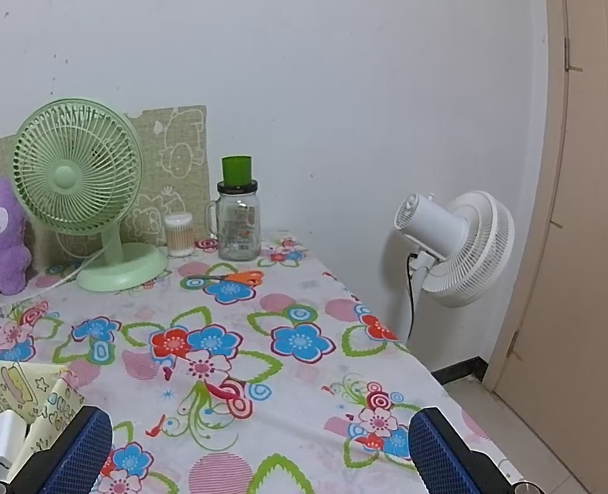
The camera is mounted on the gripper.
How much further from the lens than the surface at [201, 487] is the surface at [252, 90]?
The surface at [252, 90] is farther by 46.3 cm.

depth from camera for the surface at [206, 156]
74.3 cm from the camera.

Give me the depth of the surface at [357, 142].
About 86.4 cm from the camera.

